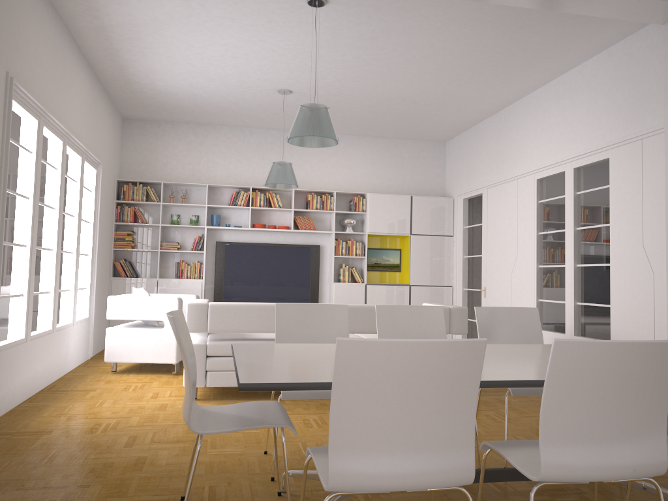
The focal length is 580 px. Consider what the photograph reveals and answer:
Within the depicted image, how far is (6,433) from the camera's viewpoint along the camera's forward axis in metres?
3.88

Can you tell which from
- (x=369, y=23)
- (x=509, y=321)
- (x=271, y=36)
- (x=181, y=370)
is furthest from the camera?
(x=181, y=370)

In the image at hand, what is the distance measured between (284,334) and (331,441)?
191 centimetres

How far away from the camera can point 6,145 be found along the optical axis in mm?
4177

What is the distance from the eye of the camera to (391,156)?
989 cm

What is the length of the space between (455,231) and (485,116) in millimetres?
2017

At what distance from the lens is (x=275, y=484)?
307 centimetres

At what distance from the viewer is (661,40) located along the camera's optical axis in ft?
17.0

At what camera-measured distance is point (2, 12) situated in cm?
406

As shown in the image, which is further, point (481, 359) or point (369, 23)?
point (369, 23)

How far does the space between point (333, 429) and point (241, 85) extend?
20.4ft

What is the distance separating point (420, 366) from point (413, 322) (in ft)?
7.06

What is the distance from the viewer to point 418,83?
23.2 ft

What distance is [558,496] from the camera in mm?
2999

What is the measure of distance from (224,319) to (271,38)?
113 inches

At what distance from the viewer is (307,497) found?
290 cm

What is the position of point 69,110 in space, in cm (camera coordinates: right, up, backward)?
(-270, 131, -591)

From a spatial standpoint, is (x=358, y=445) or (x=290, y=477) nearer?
(x=358, y=445)

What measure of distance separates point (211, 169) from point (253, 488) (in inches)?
272

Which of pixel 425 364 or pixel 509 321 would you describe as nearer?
pixel 425 364

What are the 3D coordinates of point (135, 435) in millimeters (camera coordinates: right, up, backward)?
(-1345, -1335, -3918)

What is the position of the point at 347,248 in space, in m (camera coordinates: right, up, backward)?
(0.21, -0.17, -9.28)

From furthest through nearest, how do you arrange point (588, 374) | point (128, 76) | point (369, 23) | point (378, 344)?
point (128, 76), point (369, 23), point (588, 374), point (378, 344)
